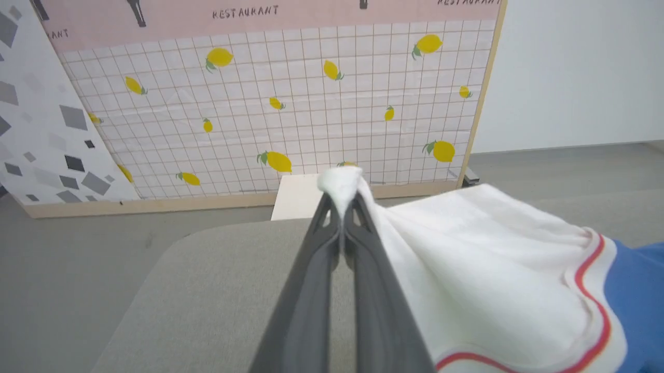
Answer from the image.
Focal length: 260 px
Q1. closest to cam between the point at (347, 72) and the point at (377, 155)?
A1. the point at (347, 72)

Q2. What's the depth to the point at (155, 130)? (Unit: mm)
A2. about 736 millimetres

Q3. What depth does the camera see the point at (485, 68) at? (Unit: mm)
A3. about 665 millimetres

